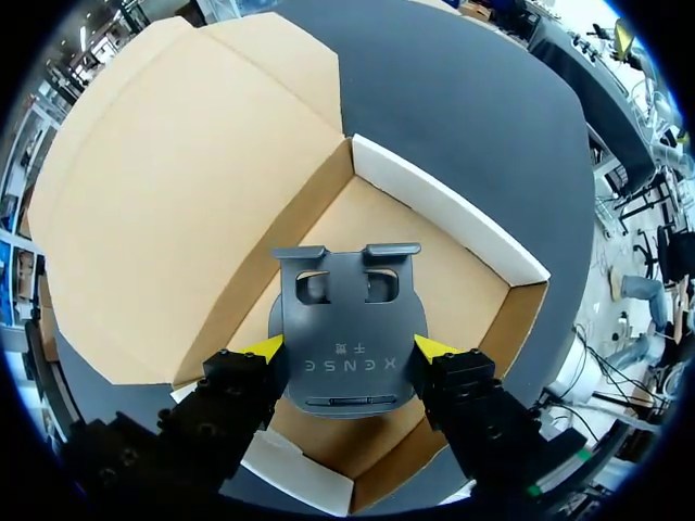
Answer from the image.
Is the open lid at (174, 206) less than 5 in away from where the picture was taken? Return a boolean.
True
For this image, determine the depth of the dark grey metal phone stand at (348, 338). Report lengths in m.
The dark grey metal phone stand at (348, 338) sits about 0.089 m away.
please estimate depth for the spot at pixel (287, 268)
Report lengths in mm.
Its depth is about 94 mm.
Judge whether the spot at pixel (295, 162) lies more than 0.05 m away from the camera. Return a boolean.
True
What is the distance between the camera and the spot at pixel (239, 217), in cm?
Its depth is about 10.2 cm.
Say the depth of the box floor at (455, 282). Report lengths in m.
0.132 m, roughly.
